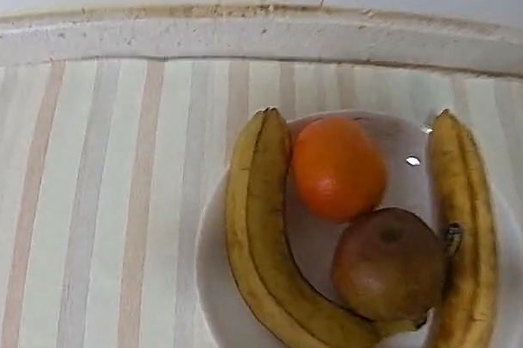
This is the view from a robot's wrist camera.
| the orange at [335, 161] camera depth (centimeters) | 29 |
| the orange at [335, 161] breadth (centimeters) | 5 |
